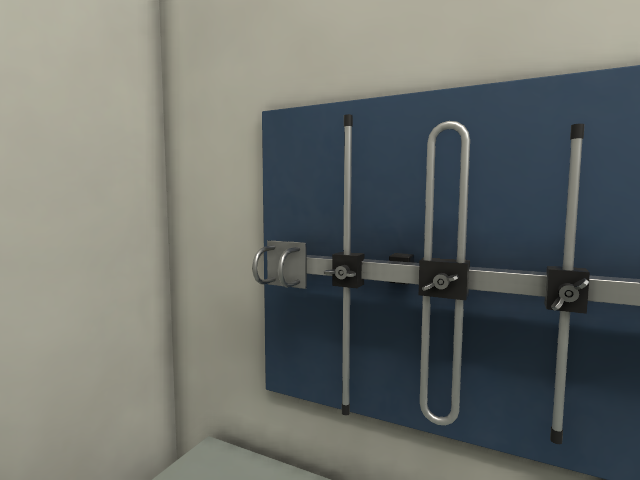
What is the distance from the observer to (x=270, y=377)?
22.05 inches

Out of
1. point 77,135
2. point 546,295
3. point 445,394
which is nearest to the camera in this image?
point 546,295

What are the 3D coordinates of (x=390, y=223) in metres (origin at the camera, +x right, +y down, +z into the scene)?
(0.084, -0.020, 0.459)

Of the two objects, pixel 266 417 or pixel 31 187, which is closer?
pixel 31 187

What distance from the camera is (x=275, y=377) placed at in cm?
55.6

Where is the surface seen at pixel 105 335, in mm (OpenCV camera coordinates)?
(-308, 137, 551)

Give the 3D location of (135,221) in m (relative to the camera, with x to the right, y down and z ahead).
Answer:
(-0.282, -0.028, 0.586)

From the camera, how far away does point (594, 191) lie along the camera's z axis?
0.367 metres

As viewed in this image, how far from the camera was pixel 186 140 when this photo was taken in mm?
607

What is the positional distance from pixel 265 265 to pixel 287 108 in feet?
0.710

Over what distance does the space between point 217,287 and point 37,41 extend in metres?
0.386

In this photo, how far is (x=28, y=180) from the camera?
1.491 feet

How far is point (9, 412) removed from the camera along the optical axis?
0.448m

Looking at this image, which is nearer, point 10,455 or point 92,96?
point 10,455

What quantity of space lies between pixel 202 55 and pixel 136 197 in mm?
236

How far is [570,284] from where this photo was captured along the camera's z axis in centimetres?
32.8

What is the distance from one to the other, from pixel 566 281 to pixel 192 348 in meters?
0.547

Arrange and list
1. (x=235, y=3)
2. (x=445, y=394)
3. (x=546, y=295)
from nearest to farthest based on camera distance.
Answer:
1. (x=546, y=295)
2. (x=445, y=394)
3. (x=235, y=3)

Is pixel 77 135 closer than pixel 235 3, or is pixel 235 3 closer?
pixel 77 135

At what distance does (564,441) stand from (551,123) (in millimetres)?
325

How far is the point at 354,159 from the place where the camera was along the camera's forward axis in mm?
472

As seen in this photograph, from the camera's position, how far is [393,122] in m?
0.447

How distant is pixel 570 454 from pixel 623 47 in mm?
403
